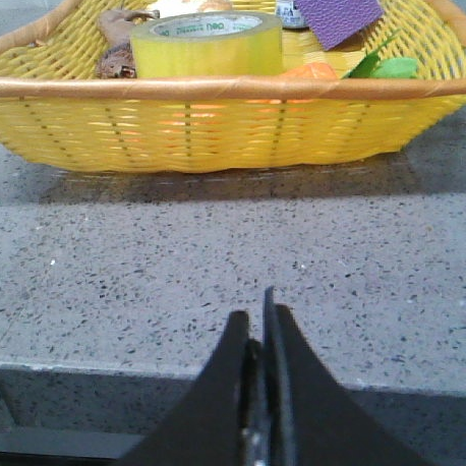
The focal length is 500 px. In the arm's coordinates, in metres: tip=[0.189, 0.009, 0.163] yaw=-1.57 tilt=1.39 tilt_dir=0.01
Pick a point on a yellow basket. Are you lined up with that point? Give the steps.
Yellow basket: at (234, 130)
Where the gripper would land if lowered vertically: below the picture
Error right in the picture ≈ -0.014 m
Error up in the picture ≈ 0.165 m
Picture right, in the arm's axes = (cos(yaw), sin(yaw)) = (cos(-1.57), sin(-1.57)) = (0.001, -1.000)
Picture up, in the arm's axes = (-sin(yaw), cos(yaw)) = (1.000, 0.001)
Move = error right × picture right + error up × picture up = -0.014 × (0.001, -1.000) + 0.165 × (1.000, 0.001) = (0.165, 0.014) m
Goal = tip + move = (0.189, 0.009) + (0.165, 0.014) = (0.354, 0.023) m
Length of the move = √(0.165² + 0.014²) = 0.166 m
Lined up (within 0.02 m)? 0.166 ≥ 0.02, so no
